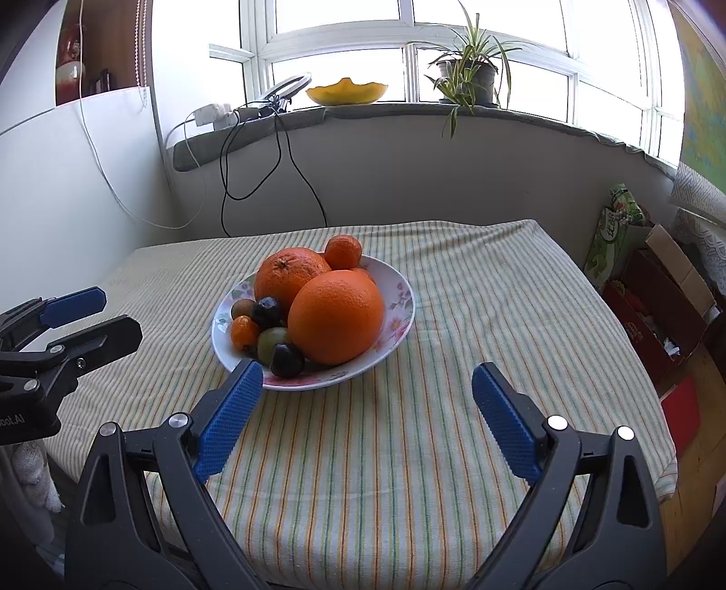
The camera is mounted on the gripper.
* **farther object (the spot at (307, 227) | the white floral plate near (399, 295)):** The spot at (307, 227).
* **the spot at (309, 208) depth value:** 24.5 inches.
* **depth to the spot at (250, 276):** 11.0 inches.
